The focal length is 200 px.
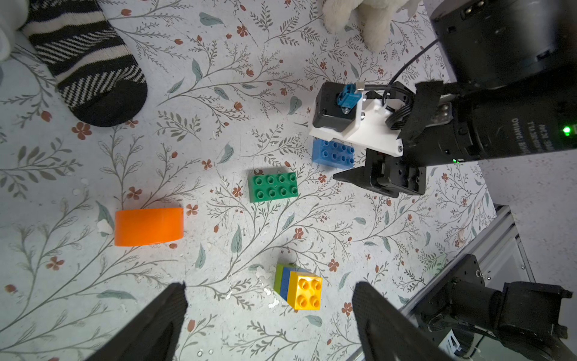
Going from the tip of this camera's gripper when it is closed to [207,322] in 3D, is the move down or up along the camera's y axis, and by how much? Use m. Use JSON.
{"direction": "down", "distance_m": 0.102}

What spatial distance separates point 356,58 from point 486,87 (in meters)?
0.276

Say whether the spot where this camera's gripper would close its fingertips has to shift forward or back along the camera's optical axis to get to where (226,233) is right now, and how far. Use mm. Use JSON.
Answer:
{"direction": "forward", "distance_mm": 154}

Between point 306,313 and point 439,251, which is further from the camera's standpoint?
point 439,251

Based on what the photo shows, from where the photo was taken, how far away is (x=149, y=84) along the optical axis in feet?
0.781

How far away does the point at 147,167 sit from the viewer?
227mm

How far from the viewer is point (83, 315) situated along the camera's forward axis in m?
0.192

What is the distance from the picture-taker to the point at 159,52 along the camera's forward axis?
24.6cm

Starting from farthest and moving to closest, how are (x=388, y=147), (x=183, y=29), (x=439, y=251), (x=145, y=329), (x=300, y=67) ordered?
1. (x=439, y=251)
2. (x=300, y=67)
3. (x=183, y=29)
4. (x=388, y=147)
5. (x=145, y=329)

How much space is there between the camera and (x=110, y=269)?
20.5 centimetres

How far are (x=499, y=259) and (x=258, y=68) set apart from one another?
0.652 meters

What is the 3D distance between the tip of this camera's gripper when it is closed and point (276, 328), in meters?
0.207

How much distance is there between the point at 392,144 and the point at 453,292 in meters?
0.367

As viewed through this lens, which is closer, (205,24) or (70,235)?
(70,235)

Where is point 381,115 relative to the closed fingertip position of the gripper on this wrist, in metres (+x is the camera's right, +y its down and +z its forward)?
(0.097, -0.104, 0.087)

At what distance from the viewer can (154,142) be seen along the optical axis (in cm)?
23.3

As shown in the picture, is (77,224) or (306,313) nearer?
(77,224)

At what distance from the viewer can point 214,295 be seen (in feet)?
0.774

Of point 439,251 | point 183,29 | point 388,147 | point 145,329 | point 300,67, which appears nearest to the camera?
point 145,329

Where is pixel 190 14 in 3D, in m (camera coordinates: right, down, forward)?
(-0.110, -0.204, 0.266)

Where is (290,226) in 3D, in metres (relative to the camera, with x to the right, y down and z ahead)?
(0.022, 0.061, 0.281)

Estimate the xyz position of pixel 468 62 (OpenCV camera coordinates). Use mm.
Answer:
(132, -74, 136)

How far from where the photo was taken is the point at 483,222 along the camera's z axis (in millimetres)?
463

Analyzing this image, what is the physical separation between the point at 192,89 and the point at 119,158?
0.113m

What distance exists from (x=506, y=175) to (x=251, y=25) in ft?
2.243

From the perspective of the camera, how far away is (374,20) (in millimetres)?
364

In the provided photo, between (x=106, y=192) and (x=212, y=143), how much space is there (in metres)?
0.120
